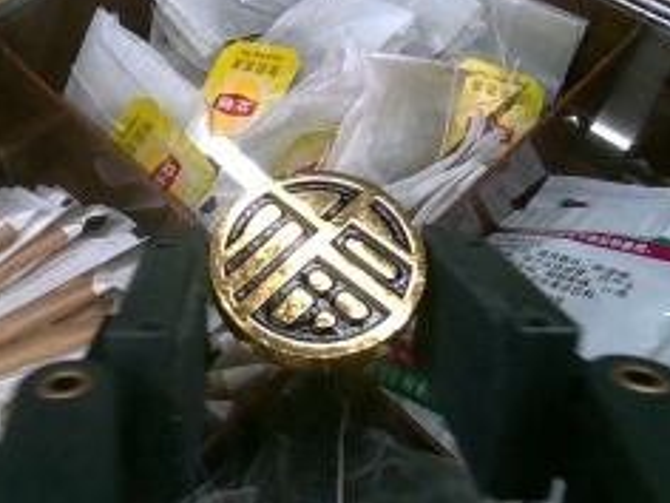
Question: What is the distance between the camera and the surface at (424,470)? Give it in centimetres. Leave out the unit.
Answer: 10.7

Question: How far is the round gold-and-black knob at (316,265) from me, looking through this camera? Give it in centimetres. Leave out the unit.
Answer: 8.8

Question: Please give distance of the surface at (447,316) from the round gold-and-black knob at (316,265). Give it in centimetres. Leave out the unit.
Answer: 1.9

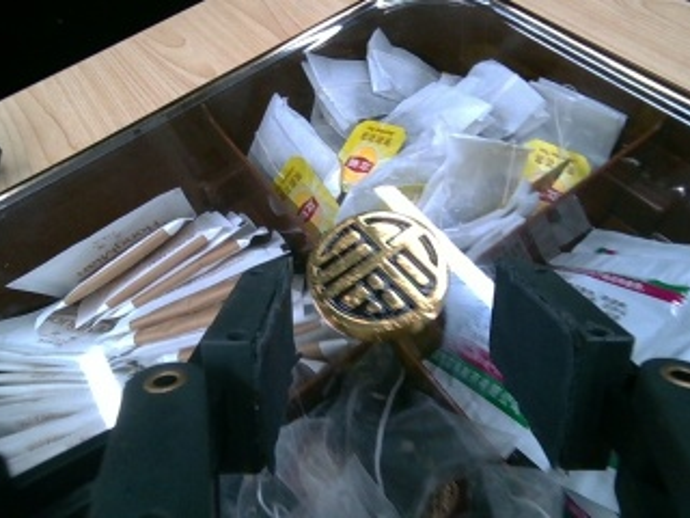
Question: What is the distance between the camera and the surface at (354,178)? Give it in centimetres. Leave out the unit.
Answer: 17.8

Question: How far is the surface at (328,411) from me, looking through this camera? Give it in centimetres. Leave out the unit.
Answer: 12.5

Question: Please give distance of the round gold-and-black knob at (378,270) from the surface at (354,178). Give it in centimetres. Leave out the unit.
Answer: 7.7

